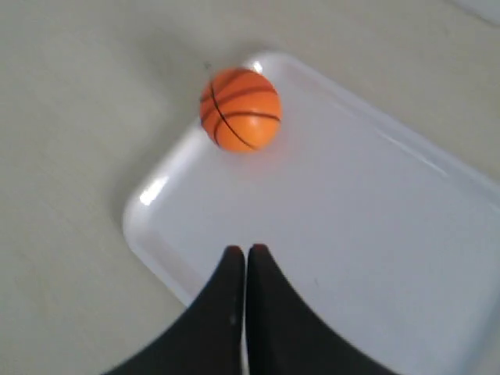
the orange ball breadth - 5.6 centimeters.
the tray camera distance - 27.9 centimeters.
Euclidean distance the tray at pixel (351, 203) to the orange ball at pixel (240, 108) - 10.7 centimeters.
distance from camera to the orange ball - 25.1 centimeters.
